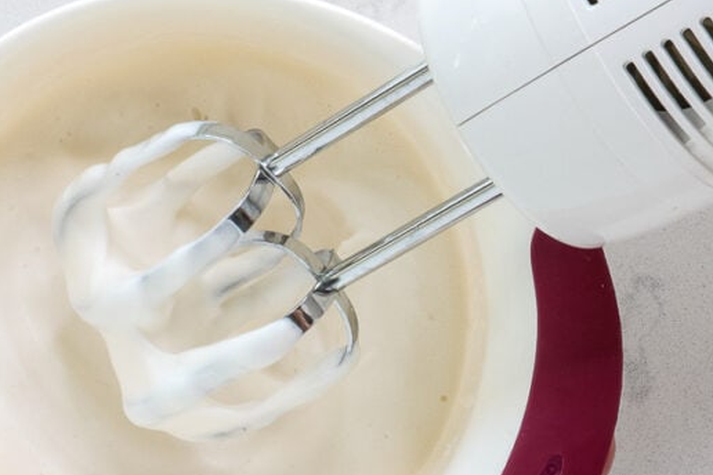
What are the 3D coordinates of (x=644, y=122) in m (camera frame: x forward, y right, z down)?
(0.44, 0.11, -0.04)

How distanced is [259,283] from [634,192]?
0.25m

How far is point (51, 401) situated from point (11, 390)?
0.08 ft

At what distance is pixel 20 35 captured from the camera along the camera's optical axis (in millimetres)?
589

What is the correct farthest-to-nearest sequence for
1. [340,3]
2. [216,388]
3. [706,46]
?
1. [340,3]
2. [216,388]
3. [706,46]

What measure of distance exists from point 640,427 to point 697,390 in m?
0.04

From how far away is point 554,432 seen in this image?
1.90 ft

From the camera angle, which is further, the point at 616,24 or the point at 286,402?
the point at 286,402

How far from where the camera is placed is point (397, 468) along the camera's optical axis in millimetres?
672

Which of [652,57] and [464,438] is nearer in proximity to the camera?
[652,57]

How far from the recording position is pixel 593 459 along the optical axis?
1.88ft

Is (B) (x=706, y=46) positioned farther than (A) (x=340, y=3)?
No

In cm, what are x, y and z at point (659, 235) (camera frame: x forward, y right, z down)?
(72, 18, 0)

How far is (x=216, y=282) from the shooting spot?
2.11 feet

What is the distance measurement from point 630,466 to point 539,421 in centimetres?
16

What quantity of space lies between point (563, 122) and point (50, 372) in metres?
0.35

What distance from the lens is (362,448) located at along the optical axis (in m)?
0.68

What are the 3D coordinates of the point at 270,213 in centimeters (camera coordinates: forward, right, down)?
(69, -5, -1)

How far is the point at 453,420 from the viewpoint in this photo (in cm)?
67

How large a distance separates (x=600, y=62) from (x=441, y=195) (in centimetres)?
25

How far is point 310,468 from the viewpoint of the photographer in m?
0.67

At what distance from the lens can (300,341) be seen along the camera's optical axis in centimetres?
67

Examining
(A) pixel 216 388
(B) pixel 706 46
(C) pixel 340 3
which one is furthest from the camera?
(C) pixel 340 3
